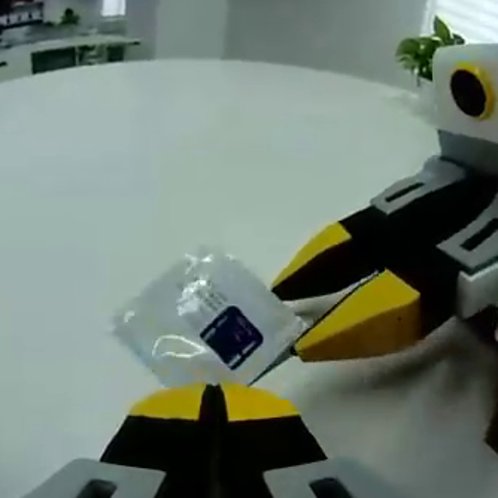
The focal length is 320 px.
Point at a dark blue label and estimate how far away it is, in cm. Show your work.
Pixel: (231, 336)
Endpoints: (217, 352), (248, 320)
Size in the image = sqrt((248 - 217)**2 + (352 - 320)**2) = 45 px
True size ~ 2.0 cm
Depth = focal length * true size / size in the image = 320 * 2.0 / 45 = 14.2 cm
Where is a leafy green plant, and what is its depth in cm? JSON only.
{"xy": [418, 49], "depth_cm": 79.2}
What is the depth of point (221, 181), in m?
0.265
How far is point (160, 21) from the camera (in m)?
2.163
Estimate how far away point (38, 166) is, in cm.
26.2
